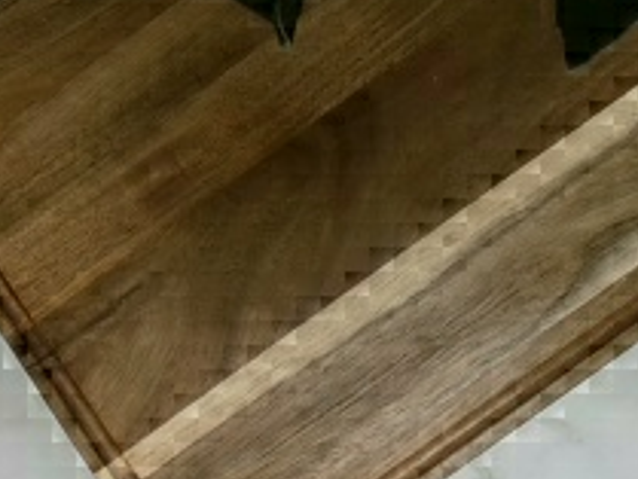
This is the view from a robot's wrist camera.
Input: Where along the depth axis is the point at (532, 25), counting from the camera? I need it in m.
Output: 0.442 m.
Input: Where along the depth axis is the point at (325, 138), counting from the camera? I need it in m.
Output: 0.438 m.
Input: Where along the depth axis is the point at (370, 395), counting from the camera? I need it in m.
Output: 0.427 m.
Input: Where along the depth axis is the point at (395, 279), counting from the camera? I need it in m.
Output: 0.431 m.
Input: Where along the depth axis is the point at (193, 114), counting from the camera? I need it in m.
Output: 0.441 m.
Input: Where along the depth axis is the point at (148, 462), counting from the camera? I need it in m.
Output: 0.425 m.
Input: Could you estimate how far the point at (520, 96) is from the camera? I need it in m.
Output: 0.439 m.
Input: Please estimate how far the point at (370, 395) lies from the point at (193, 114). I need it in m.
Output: 0.154 m.
